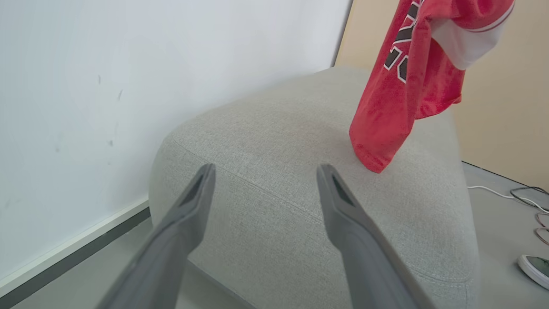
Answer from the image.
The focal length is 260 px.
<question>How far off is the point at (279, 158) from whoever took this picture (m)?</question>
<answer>Depth: 0.408 m.</answer>
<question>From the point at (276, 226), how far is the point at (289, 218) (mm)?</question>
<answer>My estimate is 23 mm.</answer>
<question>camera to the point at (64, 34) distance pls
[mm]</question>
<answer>Roughly 360 mm.</answer>
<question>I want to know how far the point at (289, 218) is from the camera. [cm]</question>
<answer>35.4 cm or so.</answer>
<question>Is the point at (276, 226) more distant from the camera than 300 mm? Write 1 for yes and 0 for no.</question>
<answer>1</answer>
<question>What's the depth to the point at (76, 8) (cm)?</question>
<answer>I'd say 36.0 cm.</answer>
